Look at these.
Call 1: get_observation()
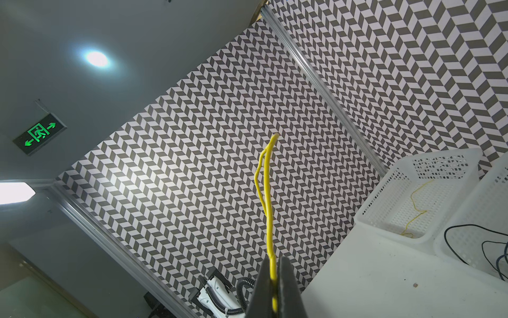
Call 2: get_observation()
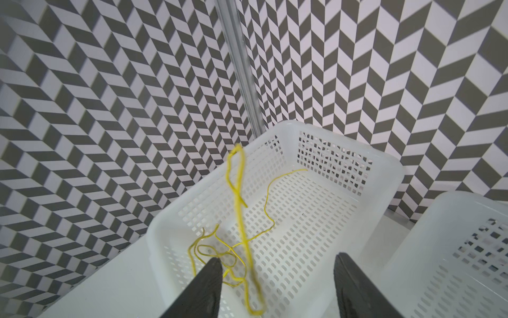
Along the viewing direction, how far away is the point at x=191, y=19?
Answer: 13.8 inches
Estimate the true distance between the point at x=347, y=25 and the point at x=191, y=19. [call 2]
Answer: 11.6 inches
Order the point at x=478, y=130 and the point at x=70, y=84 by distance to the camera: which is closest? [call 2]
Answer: the point at x=478, y=130
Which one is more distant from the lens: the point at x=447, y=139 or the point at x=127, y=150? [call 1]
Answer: the point at x=127, y=150
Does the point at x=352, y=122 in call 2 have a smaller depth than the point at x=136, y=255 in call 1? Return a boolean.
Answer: true
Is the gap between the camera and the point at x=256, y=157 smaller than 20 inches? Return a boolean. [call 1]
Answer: false
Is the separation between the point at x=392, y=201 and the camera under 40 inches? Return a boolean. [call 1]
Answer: true
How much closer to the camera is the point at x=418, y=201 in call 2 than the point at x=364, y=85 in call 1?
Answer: 14.5 inches
